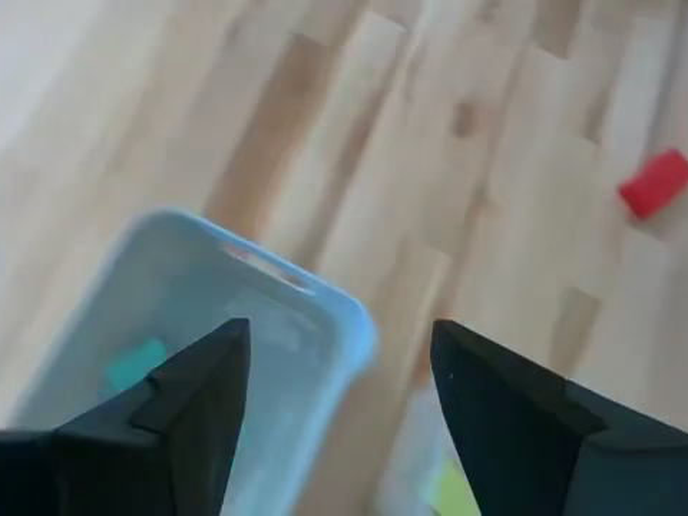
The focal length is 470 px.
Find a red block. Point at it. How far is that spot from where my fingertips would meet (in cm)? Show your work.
Where the fingertips would meet: pixel (350, 343), depth ~ 11.0 cm
Red block: pixel (655, 185), depth ~ 36.0 cm
Forward = object depth - fingertip depth = 36.0 - 11.0 = 25.0 cm
Right of the fingertips ~ 26.3 cm
Down from the fingertips ~ -7.9 cm
Straight-line distance = sqrt(forward**2 + right**2 + down**2) = sqrt(25.0**2 + 26.3**2 + (-7.9)**2) = 37.1 cm
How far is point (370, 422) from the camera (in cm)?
30.1
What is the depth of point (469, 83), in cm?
36.5
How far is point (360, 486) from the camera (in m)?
0.29
